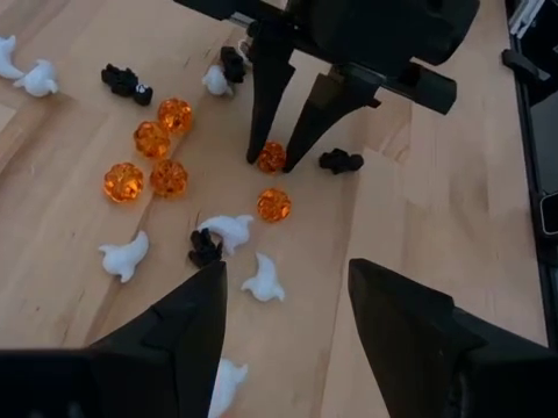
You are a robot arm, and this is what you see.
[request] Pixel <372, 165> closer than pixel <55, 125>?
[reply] No.
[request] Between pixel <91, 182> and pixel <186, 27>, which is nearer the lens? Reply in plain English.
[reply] Pixel <91, 182>, it seems.
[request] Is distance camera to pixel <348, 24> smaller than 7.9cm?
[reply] No.
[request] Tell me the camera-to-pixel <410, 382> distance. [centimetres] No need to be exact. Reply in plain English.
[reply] It's roughly 8cm from the lens.
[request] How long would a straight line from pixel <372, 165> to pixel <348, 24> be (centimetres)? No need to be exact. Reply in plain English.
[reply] Around 16cm, point to point.
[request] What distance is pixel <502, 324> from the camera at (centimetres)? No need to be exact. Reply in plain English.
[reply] 31cm.
